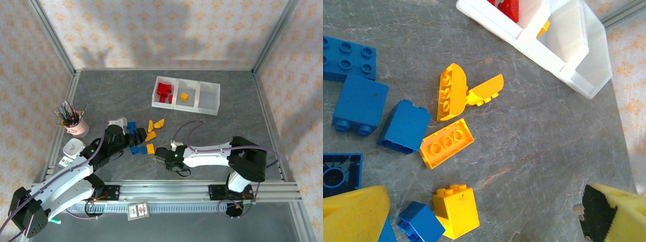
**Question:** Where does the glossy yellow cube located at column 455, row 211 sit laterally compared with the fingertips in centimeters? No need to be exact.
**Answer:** left 3cm

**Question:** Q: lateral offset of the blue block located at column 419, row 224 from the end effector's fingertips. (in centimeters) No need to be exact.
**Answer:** left 5cm

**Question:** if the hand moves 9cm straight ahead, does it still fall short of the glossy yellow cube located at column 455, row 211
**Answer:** no

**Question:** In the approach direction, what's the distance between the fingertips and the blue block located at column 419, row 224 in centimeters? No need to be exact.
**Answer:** 4cm

